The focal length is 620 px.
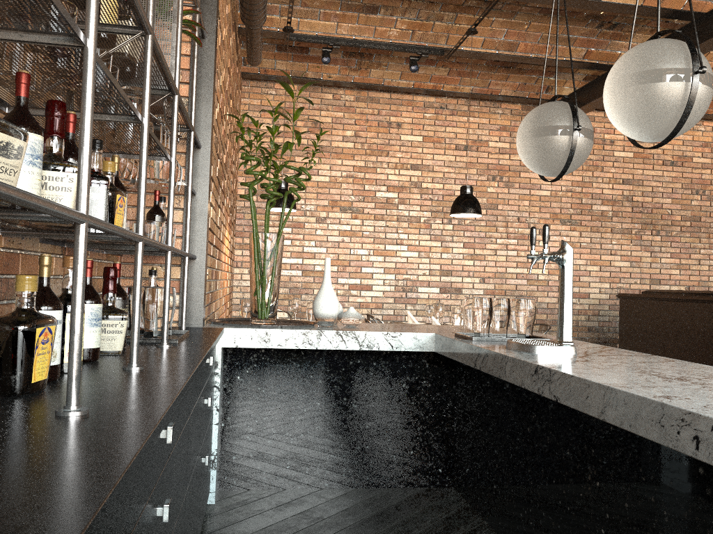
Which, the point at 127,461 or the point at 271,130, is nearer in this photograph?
the point at 127,461

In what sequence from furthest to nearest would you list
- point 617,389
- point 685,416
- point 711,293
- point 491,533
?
point 711,293 → point 491,533 → point 617,389 → point 685,416

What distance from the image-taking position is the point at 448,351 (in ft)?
10.2

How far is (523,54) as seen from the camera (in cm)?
617

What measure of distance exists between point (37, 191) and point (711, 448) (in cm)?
150

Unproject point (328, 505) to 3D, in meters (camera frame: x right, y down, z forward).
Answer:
(-0.14, 1.23, 3.18)

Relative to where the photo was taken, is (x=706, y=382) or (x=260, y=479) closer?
(x=706, y=382)

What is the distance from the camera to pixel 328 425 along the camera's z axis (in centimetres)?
345

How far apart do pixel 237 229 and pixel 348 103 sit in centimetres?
205

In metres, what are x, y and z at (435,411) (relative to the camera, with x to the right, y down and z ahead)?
(0.45, 0.83, 3.55)

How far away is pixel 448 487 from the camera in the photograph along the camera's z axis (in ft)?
11.7

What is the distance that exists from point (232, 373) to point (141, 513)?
2237 mm

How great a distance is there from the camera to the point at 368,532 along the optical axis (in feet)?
9.40

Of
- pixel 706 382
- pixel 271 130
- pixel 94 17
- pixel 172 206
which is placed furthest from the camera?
pixel 271 130

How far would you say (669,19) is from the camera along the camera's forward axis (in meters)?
5.67

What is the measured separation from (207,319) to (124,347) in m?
1.40

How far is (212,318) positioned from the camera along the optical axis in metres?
4.02

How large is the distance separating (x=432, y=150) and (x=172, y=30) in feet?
18.7

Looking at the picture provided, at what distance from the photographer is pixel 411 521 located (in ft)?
9.91

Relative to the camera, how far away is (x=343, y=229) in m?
7.50

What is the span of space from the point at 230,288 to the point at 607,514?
493cm

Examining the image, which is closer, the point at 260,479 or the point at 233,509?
the point at 233,509

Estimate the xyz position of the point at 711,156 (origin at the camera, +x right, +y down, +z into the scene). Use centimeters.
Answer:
(478, -150, 831)
